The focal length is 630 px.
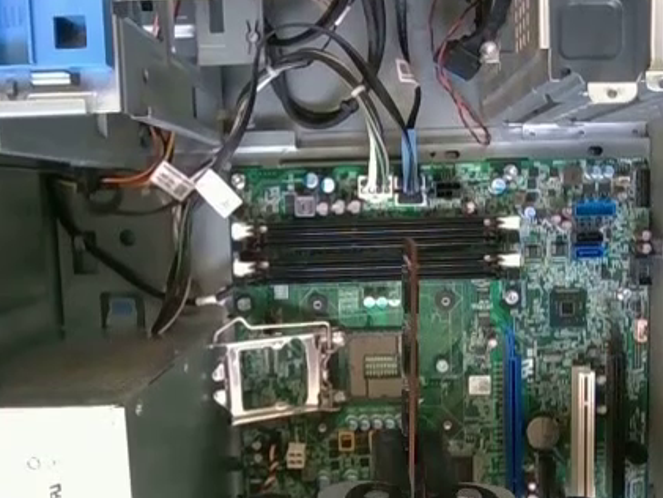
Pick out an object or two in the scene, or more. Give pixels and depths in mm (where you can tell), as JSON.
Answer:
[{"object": "CPU socket", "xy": [277, 369], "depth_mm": 372}, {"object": "ram", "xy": [410, 344]}]

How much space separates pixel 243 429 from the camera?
14.80 inches

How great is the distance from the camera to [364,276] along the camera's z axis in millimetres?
359

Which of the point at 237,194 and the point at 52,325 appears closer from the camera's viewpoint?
the point at 237,194

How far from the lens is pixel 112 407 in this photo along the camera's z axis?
232 mm

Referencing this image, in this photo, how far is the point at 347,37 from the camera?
1.170 ft

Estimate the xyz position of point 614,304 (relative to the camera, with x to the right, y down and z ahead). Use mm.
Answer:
(166, 33, 355)

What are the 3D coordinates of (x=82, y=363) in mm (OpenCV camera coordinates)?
(-118, 55, 301)

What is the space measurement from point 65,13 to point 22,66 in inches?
0.89

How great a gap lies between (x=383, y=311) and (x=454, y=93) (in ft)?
0.432

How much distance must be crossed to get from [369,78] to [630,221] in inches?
6.80

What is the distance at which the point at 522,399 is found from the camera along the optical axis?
1.193 feet

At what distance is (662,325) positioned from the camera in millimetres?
342

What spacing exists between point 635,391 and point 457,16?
243 millimetres

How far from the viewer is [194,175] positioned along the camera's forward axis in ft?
1.116

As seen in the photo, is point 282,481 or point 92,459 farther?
point 282,481

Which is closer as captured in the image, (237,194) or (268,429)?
(237,194)

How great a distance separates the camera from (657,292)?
1.135 ft
